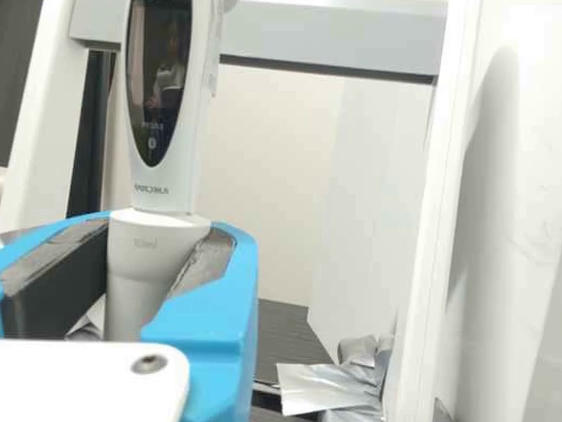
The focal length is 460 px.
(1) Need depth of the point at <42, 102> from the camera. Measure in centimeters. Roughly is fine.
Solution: 32
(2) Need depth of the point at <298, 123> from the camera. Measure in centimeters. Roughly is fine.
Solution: 105
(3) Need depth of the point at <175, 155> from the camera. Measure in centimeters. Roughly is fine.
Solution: 12
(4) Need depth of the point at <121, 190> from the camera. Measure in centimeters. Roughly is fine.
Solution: 118
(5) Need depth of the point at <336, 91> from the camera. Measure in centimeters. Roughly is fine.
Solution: 102
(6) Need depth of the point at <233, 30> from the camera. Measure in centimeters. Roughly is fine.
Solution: 31
